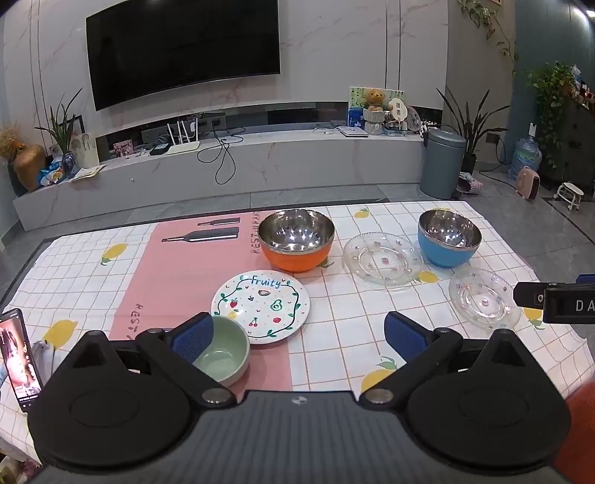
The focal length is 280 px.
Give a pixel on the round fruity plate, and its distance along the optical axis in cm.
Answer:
(261, 303), 42.1 cm

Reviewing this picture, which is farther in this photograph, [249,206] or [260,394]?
[249,206]

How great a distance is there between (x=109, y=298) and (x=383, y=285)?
1.660ft

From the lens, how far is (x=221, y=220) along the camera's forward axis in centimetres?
62.9

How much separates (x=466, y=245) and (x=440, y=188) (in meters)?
1.29

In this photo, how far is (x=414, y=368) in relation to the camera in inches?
2.74

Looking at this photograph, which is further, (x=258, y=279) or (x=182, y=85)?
(x=182, y=85)

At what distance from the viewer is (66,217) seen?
152.4cm

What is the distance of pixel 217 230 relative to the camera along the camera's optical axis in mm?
599

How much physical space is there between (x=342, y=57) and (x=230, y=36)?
709 mm

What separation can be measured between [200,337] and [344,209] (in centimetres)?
57.8

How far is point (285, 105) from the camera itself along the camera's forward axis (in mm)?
1644

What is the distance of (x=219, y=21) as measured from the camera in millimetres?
1144

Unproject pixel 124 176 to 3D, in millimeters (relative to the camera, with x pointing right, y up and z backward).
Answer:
(-1096, 454, -1458)

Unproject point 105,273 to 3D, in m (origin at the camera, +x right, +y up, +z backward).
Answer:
(-0.415, -0.054, -0.490)

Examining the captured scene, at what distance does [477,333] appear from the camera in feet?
1.16

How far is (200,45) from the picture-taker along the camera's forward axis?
4.003ft

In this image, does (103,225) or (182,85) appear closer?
(182,85)

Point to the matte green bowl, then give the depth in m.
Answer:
[223, 354], 0.344 m
